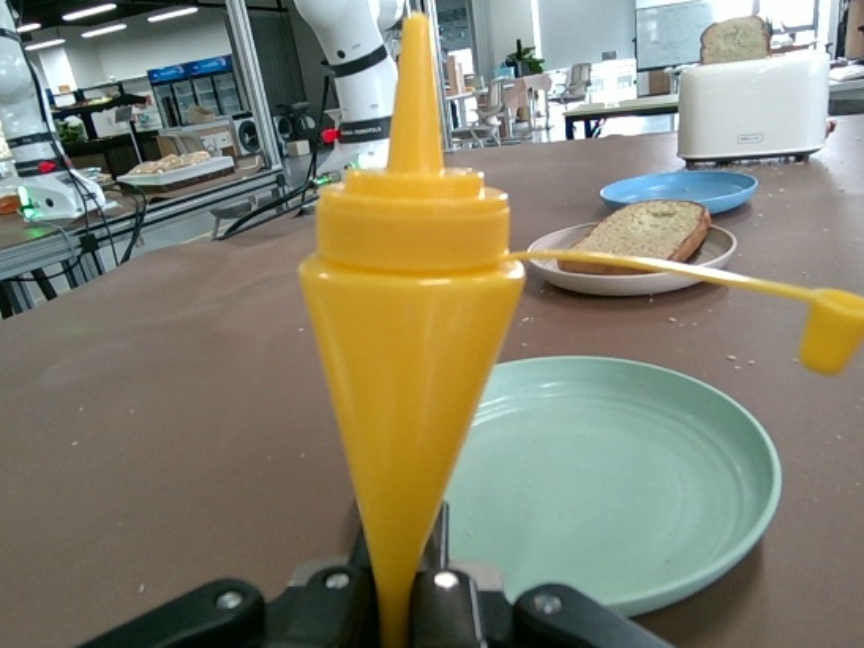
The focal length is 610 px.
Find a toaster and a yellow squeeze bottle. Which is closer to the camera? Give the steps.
Toaster: pixel (747, 108), depth ≈ 99.6 cm
Yellow squeeze bottle: pixel (409, 280), depth ≈ 10.4 cm
Depths: 10.4 < 99.6
Answer: yellow squeeze bottle
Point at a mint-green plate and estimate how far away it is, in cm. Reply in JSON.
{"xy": [616, 479], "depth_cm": 30.6}
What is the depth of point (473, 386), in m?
0.12
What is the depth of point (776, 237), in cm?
64.3
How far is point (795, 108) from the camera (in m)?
0.97
